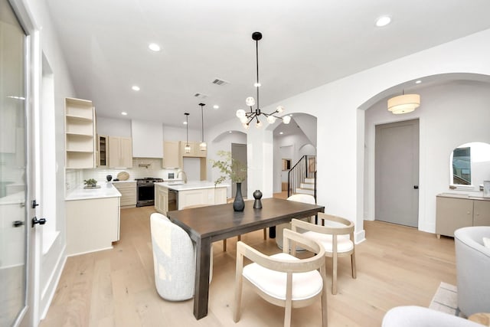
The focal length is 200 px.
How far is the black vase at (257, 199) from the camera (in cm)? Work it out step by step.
Endpoints: (257, 189), (257, 209)
Actual size ≈ 25.8 cm
Size in pixels = 209 - 189 = 20 px
Distance = focal length × actual size / size in pixels = 200 × 25.8 / 20 = 258.0 cm
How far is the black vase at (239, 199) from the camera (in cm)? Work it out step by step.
Endpoints: (238, 182), (238, 212)
Actual size ≈ 36.6 cm
Size in pixels = 212 - 182 = 30 px
Distance = focal length × actual size / size in pixels = 200 × 36.6 / 30 = 244.0 cm
